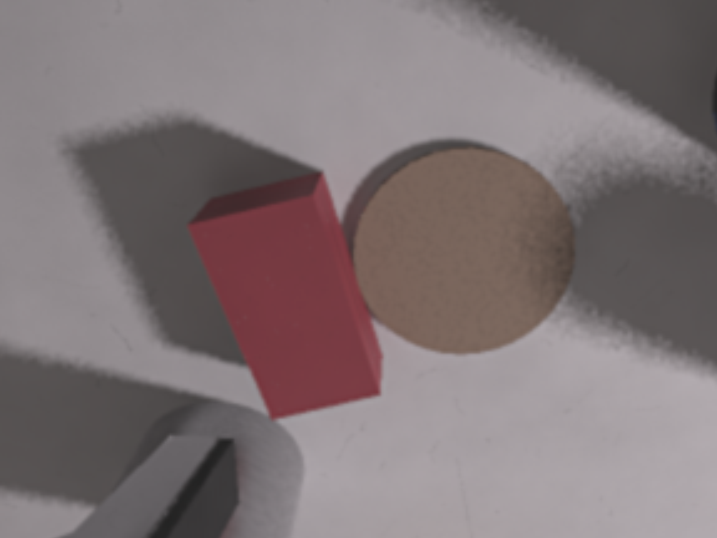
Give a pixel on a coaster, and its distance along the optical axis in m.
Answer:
(464, 250), 0.259 m

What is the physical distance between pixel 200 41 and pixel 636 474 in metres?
0.27

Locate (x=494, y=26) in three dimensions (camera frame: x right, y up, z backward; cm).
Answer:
(4.8, 8.5, -22.9)

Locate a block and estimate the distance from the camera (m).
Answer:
(290, 295), 0.243 m

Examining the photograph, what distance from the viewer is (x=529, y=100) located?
0.24 metres

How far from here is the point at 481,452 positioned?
0.994 ft

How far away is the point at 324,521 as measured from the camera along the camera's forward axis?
32.5cm

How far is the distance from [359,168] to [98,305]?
120 millimetres

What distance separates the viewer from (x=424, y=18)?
9.04 inches

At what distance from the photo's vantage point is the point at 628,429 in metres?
0.29

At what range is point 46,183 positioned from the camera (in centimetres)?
26.4

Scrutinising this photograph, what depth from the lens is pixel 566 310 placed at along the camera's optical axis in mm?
270

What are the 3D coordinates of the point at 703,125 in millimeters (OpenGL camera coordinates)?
(131, 55, -236)

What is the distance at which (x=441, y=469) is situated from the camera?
12.14 inches
